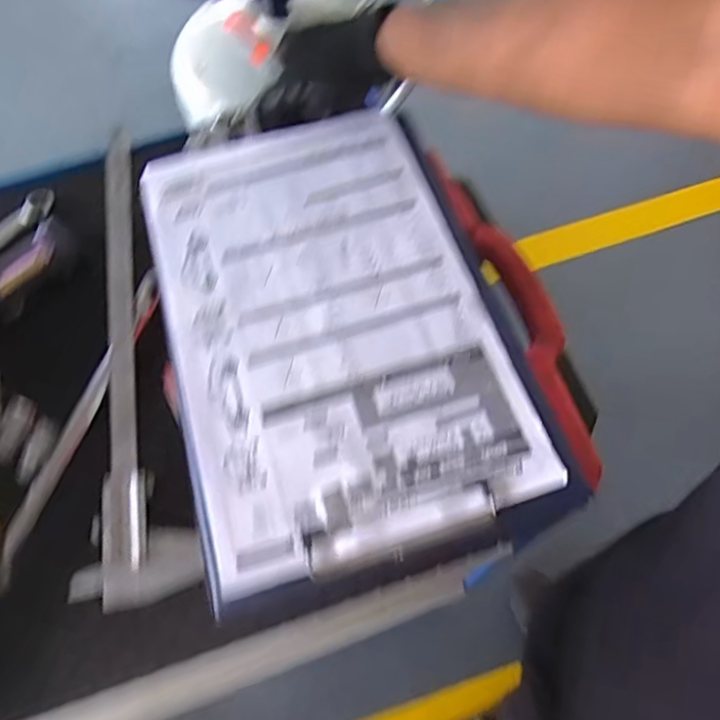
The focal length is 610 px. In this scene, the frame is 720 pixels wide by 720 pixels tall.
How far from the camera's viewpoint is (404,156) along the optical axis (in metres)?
0.489

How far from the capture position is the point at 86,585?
41.1 cm

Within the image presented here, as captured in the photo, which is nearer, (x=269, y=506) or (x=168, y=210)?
(x=269, y=506)

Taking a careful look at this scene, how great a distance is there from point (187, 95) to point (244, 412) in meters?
0.898

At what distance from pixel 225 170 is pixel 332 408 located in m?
0.235

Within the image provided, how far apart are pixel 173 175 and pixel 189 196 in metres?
0.028

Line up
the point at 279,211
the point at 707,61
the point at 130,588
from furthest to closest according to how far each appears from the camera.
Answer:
1. the point at 279,211
2. the point at 130,588
3. the point at 707,61

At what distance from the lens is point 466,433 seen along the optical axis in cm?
38.8

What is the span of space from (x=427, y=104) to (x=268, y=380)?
0.846 ft

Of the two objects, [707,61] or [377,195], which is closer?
[707,61]

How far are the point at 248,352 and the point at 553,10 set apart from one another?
29.5 cm

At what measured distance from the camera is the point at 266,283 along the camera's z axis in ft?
1.464

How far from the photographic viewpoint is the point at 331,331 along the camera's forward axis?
0.426 m

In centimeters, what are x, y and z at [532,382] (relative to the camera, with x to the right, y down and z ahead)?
(11.2, 1.5, 40.6)

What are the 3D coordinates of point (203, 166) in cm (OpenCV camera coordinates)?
(-13.2, -16.3, 50.5)

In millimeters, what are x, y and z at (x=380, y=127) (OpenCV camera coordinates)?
(17, -194, 506)

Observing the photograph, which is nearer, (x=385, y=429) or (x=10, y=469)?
(x=385, y=429)

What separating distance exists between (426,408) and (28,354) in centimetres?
32.1

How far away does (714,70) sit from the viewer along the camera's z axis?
1.130 ft

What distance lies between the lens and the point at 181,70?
109.6 centimetres

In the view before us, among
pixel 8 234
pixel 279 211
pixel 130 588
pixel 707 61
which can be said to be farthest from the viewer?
pixel 8 234

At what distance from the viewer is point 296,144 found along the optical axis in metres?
0.513

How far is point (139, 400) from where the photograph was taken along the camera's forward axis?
465 mm
